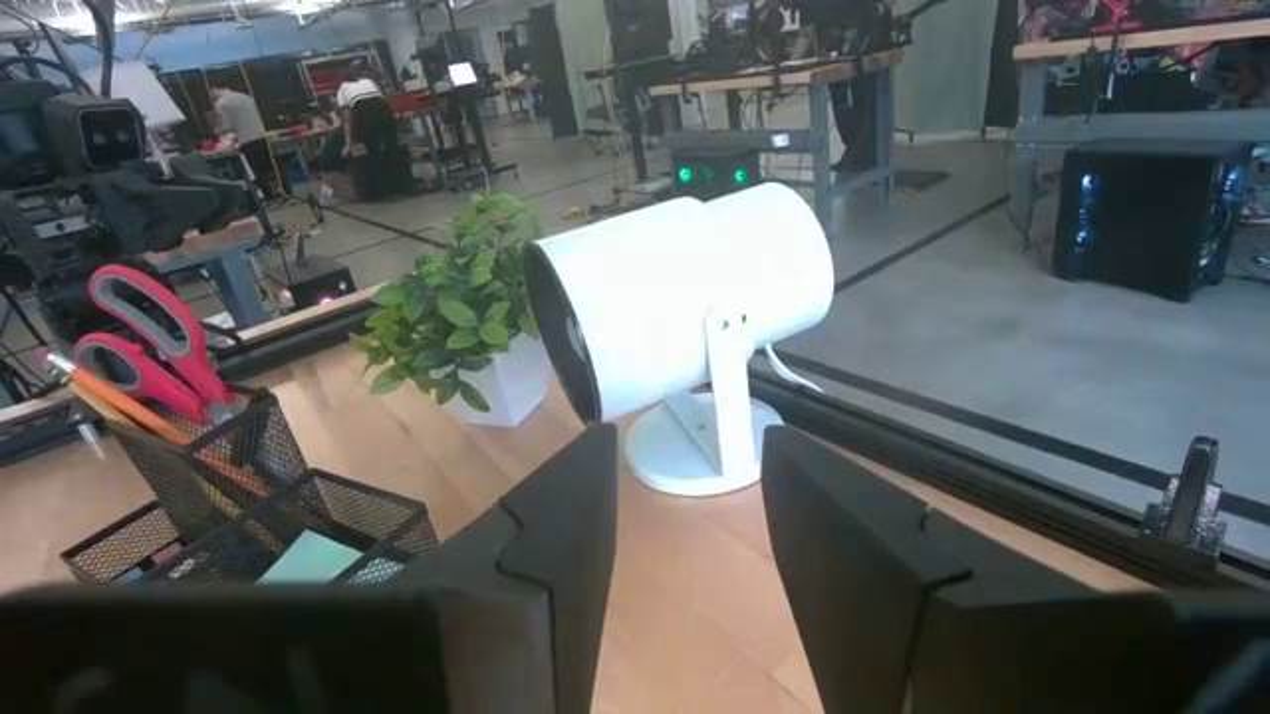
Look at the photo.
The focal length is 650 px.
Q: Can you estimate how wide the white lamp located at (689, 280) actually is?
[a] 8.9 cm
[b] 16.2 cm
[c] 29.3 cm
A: [b] 16.2 cm
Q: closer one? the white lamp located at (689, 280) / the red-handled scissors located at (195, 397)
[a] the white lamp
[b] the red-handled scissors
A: [a] the white lamp
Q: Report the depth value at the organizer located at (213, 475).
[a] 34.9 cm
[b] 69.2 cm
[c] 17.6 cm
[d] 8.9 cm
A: [a] 34.9 cm
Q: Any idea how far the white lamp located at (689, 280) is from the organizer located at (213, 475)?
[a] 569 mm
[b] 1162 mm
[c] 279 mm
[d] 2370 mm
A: [c] 279 mm
